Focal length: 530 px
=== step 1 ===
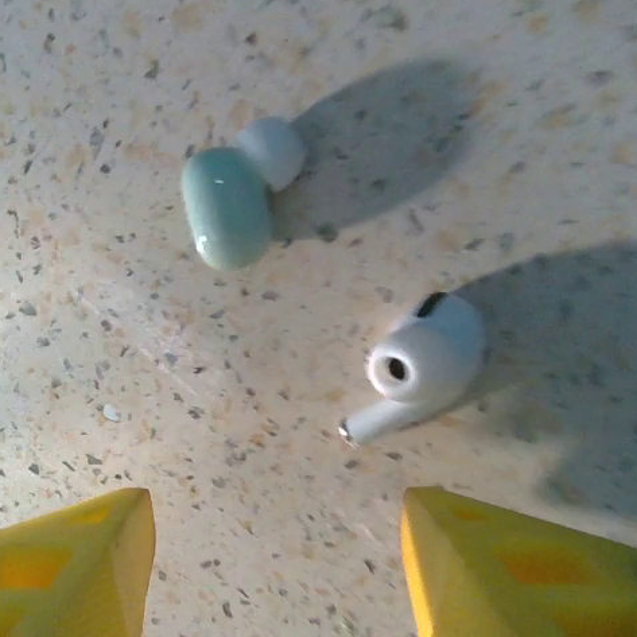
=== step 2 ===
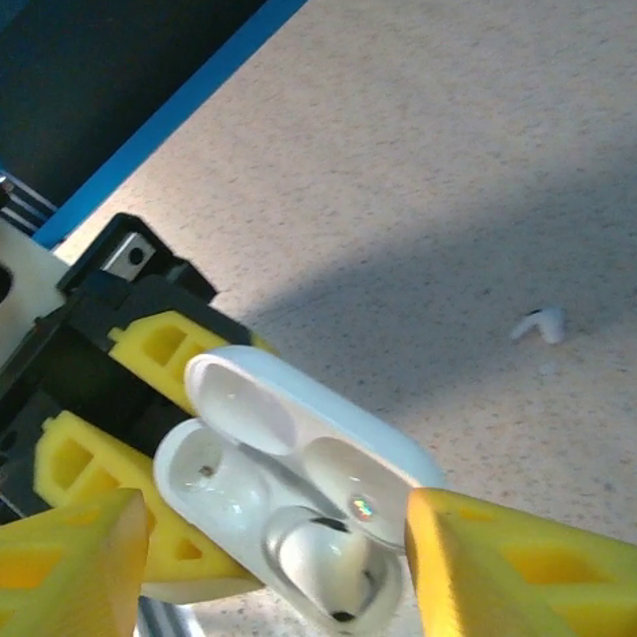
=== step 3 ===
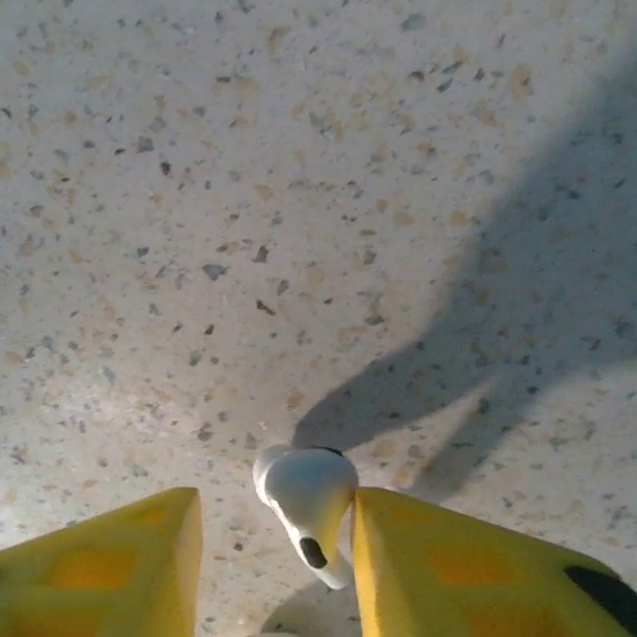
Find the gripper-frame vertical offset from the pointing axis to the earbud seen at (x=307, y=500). 0.1cm up
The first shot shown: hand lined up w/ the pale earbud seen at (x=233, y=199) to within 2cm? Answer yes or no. No
